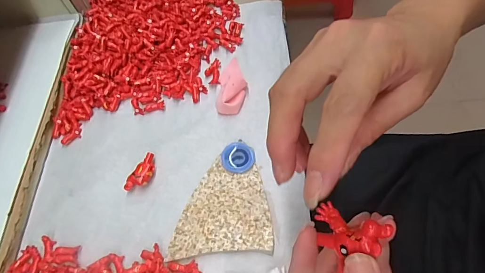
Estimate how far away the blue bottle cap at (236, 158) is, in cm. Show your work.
Endpoints: (220, 156), (255, 156)
True span ~ 3.2 cm
Apparent span = 255 - 220 = 35 px
Focal length ~ 340 px
Distance from the camera = focal length * true span / apparent span = 340 * 3.2 / 35 = 31.1 cm
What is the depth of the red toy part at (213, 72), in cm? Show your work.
Endpoints: (215, 58), (212, 84)
True span ~ 2.8 cm
Apparent span = sqrt((215 - 212)**2 + (84 - 58)**2) = 26 px
Distance from the camera = focal length * true span / apparent span = 340 * 2.8 / 26 = 36.6 cm
